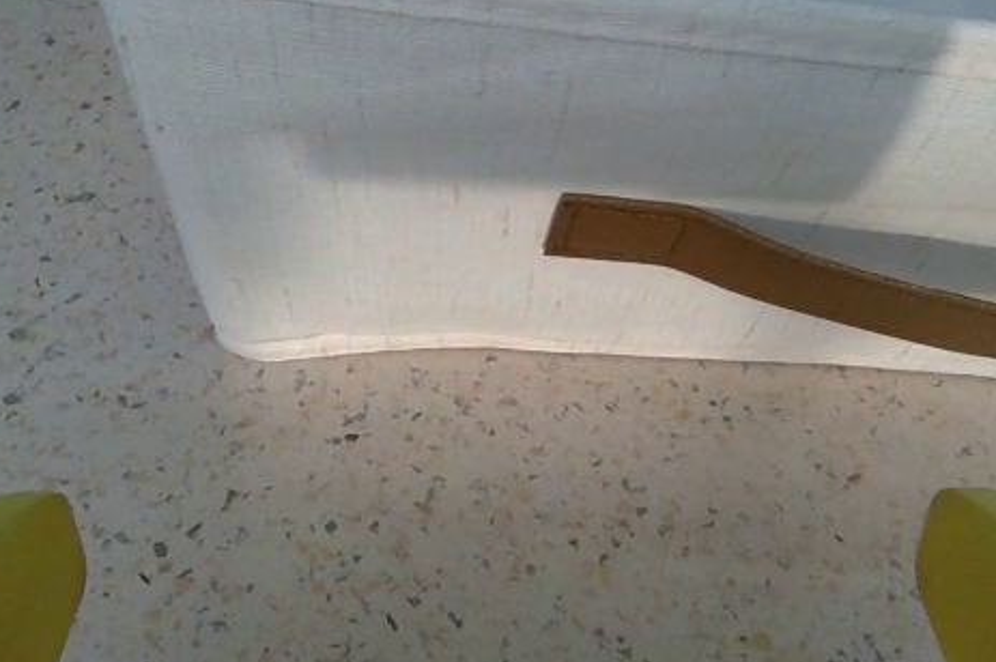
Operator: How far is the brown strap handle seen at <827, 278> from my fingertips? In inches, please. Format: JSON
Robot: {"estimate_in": 3.5}
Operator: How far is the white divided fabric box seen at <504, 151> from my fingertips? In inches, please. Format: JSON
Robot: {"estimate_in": 2.7}
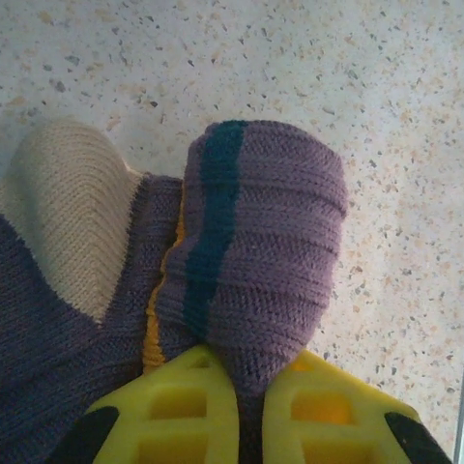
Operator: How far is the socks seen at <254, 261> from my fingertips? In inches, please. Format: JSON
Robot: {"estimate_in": 1.3}
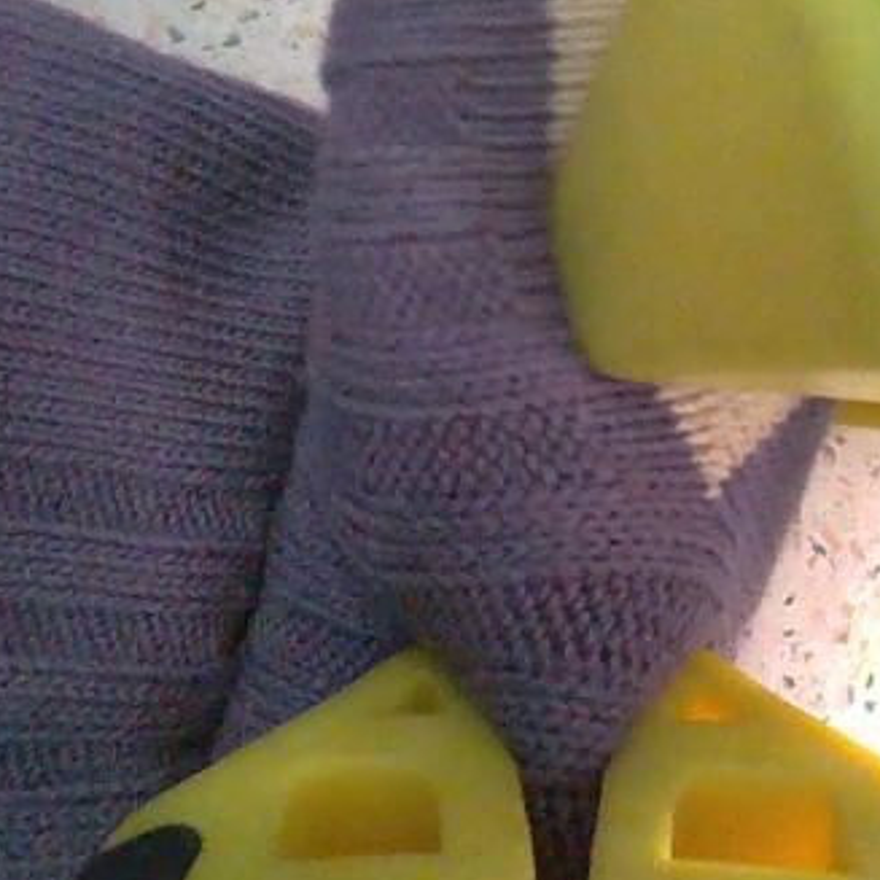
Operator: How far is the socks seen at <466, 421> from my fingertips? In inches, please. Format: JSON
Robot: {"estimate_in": 1.4}
